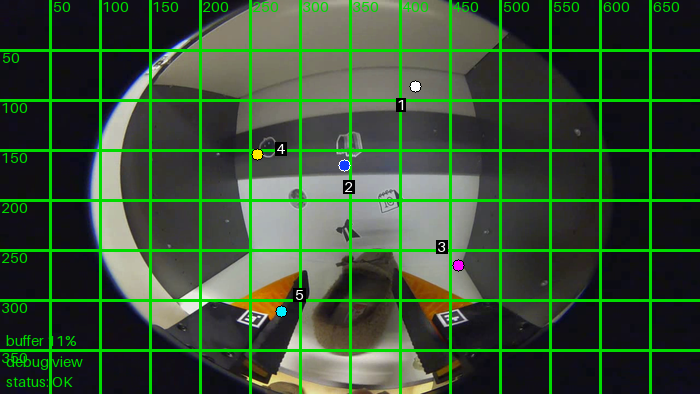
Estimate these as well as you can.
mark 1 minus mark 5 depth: 0.15 m
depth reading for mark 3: 0.27 m
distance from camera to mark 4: 0.30 m
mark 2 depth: 0.28 m
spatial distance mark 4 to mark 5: 0.32 m
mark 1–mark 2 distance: 0.21 m
